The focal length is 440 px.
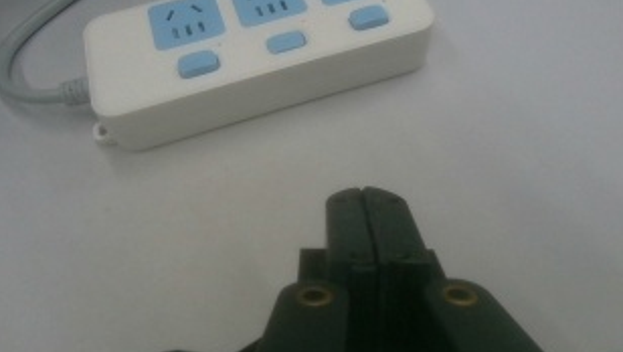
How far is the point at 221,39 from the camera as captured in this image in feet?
0.703

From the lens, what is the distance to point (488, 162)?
8.14 inches

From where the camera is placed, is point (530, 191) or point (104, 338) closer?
point (104, 338)

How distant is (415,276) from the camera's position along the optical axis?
0.259ft

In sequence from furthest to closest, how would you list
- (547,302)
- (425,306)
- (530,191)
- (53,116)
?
(53,116) → (530,191) → (547,302) → (425,306)

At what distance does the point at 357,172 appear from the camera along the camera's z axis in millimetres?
207

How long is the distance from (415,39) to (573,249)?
0.120m

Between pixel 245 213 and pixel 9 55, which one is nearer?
pixel 245 213

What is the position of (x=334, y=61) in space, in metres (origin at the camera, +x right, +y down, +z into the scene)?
(0.011, -0.054, 0.211)

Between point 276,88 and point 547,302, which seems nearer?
point 547,302

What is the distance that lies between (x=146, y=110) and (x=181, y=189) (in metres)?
0.038

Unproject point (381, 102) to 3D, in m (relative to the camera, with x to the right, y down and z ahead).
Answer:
(0.036, -0.038, 0.228)

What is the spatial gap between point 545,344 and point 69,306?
0.191 meters

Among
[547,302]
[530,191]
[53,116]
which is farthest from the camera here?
[53,116]

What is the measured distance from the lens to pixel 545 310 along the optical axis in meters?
0.170

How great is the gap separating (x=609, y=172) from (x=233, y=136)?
0.180 meters

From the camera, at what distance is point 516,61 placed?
0.239 metres

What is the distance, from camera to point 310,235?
0.630 ft

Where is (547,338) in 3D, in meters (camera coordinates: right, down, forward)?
(0.091, 0.063, 0.165)

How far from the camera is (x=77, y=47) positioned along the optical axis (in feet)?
0.852

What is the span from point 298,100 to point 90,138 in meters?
0.107

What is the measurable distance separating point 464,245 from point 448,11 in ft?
0.491

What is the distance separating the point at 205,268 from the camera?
187mm
